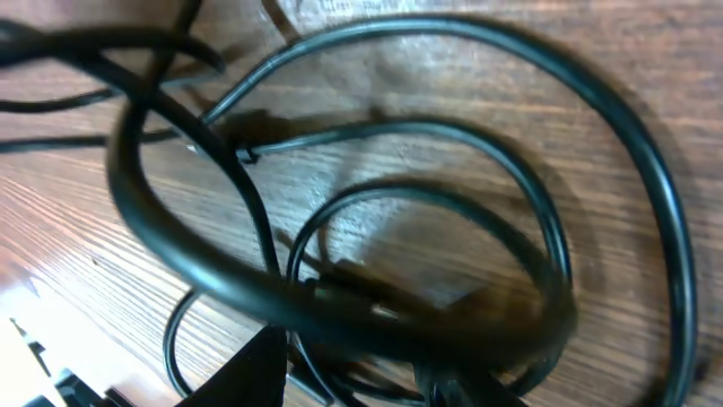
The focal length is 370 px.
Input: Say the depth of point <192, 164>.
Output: 12.1 cm
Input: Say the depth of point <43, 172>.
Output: 19.9 cm
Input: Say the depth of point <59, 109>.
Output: 15.5 cm
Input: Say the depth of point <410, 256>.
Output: 8.9 cm
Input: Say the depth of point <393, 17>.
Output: 6.6 cm
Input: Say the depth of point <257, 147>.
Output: 9.8 cm
